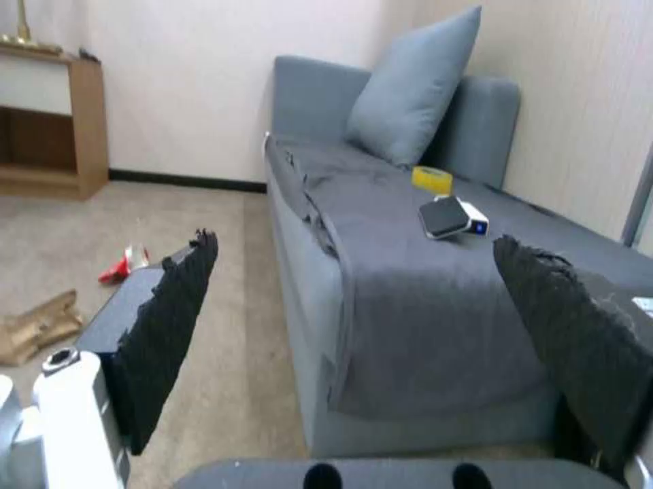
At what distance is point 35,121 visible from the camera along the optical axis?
1548 millimetres

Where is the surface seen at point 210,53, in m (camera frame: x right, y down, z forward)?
(-0.606, -0.743, 1.701)

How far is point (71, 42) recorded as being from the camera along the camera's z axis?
1564 millimetres

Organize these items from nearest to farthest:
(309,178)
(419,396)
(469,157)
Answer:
(419,396) < (309,178) < (469,157)

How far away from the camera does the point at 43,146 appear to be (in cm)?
157.3

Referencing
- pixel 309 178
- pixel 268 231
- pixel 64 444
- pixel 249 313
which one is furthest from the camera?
pixel 268 231

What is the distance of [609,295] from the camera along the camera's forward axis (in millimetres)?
86

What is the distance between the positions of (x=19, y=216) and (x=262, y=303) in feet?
3.263

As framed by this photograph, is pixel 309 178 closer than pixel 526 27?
Yes

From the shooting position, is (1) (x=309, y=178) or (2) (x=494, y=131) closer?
(1) (x=309, y=178)

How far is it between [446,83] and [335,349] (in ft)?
3.140

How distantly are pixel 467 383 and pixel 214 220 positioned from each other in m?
1.215

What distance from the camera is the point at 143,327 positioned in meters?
0.074

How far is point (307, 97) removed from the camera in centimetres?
170.9

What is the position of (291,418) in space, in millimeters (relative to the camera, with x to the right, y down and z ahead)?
(-76, 266, 683)

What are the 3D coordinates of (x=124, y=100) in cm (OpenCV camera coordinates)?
(-102.9, -55.2, 166.8)

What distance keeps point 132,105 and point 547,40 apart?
179.8 cm

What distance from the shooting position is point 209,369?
753mm

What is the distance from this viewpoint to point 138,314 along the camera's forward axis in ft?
0.247

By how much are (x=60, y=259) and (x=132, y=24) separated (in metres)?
1.021

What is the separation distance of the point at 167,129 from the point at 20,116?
2.021 feet

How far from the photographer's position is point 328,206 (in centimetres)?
66.7

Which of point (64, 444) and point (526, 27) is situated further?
point (526, 27)
